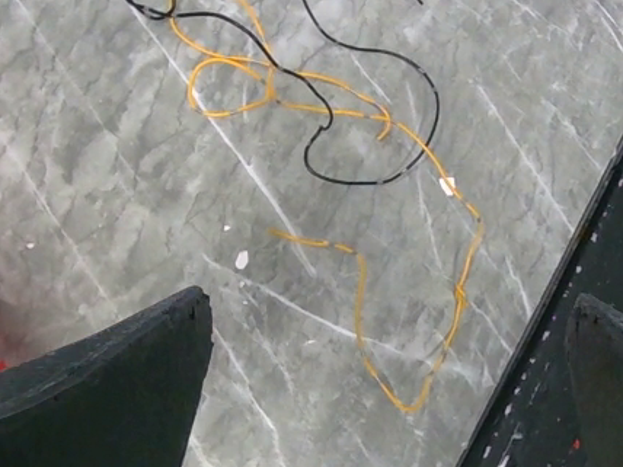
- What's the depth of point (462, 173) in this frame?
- It's about 31.1cm away.
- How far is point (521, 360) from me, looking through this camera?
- About 30.0cm from the camera.
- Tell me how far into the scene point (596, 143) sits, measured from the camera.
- Estimated at 33.0cm.
